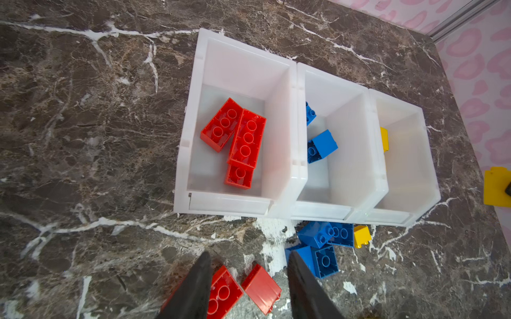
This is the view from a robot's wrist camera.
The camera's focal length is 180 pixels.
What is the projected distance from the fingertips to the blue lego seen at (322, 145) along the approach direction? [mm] 185 millimetres ahead.
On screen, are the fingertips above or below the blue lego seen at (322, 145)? In the photo, the fingertips are below the blue lego seen at (322, 145).
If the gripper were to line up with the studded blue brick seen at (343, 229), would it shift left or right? right
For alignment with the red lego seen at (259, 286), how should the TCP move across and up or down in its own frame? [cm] To line the gripper up with the red lego seen at (259, 286) in its own frame, it should move 1.4 centimetres to the right and 13.4 centimetres down.
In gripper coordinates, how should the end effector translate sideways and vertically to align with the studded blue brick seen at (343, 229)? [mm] It's 141 millimetres to the right and 118 millimetres down in the gripper's frame.
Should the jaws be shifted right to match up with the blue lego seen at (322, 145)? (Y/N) Y.
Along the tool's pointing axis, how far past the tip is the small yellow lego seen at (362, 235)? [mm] 136 millimetres or so.
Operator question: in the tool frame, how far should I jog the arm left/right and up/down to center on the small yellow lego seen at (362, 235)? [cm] To center the small yellow lego seen at (362, 235) on the tool axis, the gripper moves 17.9 centimetres to the right and 13.7 centimetres down.
